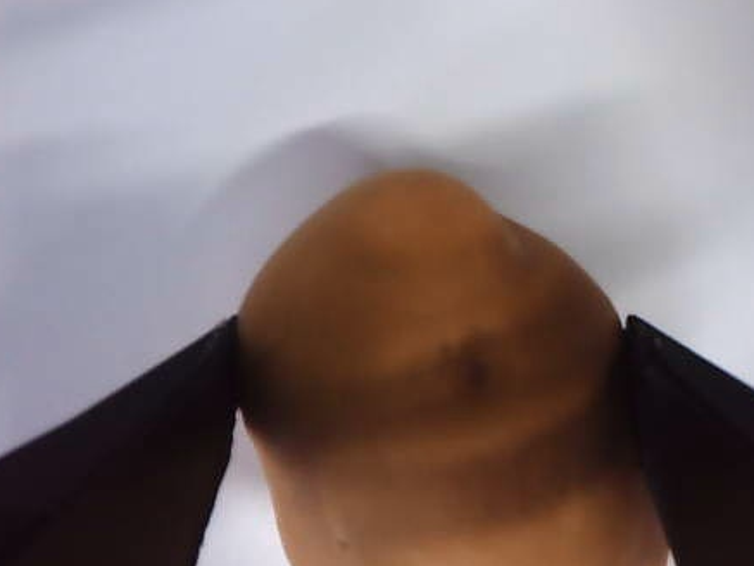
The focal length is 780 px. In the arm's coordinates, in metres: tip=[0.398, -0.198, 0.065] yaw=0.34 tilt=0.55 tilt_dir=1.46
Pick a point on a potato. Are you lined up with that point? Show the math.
Potato: at (446, 378)
Going straight down, the gripper lands at: (431, 345)
Error right in the image ~ -0.003 m
Error up in the image ~ -0.003 m
Image right, in the arm's axes = (cos(yaw), sin(yaw)) = (cos(0.34), sin(0.34)) = (0.943, 0.333)
Image up, in the arm's axes = (-sin(yaw), cos(yaw)) = (-0.333, 0.943)
Move = error right * image right + error up * image up = -0.003 * (0.943, 0.333) + (-0.003) * (-0.333, 0.943) = (-0.002, -0.004) m
Goal = tip + move = (0.398, -0.198) + (-0.002, -0.004) = (0.396, -0.202) m
Length of the move = sqrt((-0.002)**2 + (-0.004)**2) = 0.004 m
Lined up (within 0.02 m)? 0.004 < 0.02, so yes
